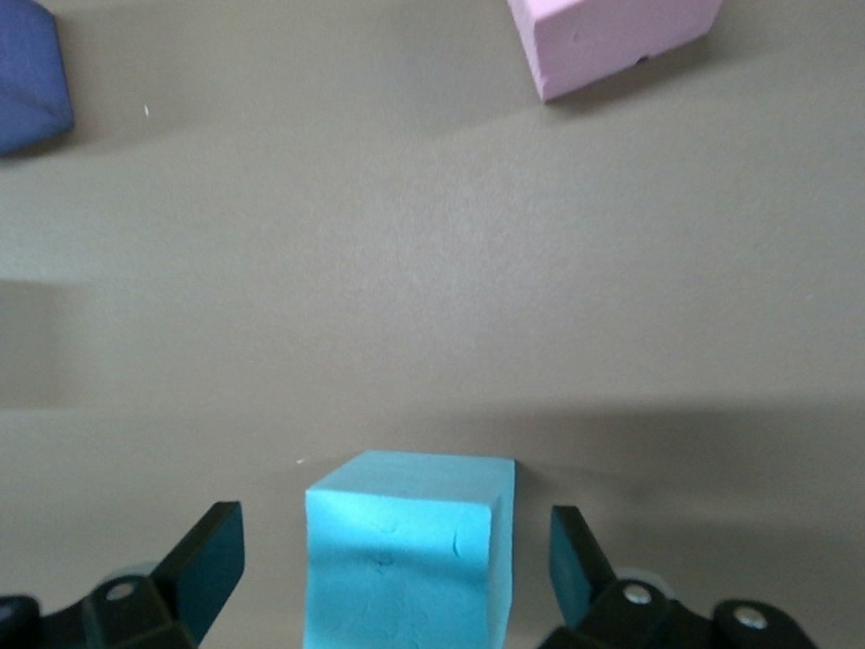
What's the vertical misalignment between the gripper heading and the blue block @ (34, 95), seen in the wrist cam in millimeters?
Moving 158 mm up aligns it.

Is the blue block @ (34, 95) leftwards compared to the claw?
Yes.

Measured only along the gripper's pointing direction, how far away from the fingertips is the blue block @ (34, 95) in millimeters?
The blue block @ (34, 95) is 100 mm ahead.

